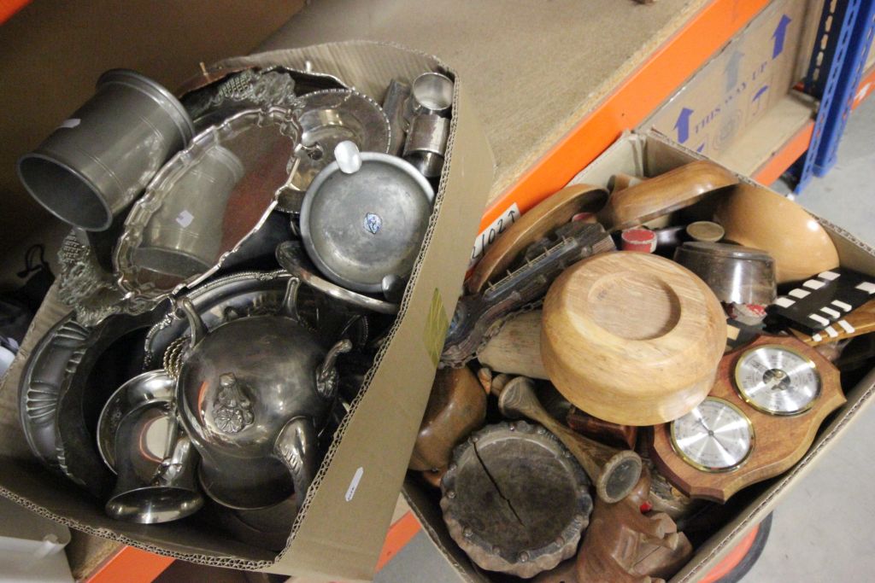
1. Give the depth of the small silver cup near (106,149) relative to the camera. No need to be exact.
66 cm
2. Give the depth of the silver plated dish near (207,203) relative to the camera. No need to be exact.
72 cm
3. Give the depth of the wooden bowl near (631,338) relative to the camera. No need to be exact.
63 cm
4. Give the depth of the surface at (606,27) relative to the camera. No need to be exact.
92 cm
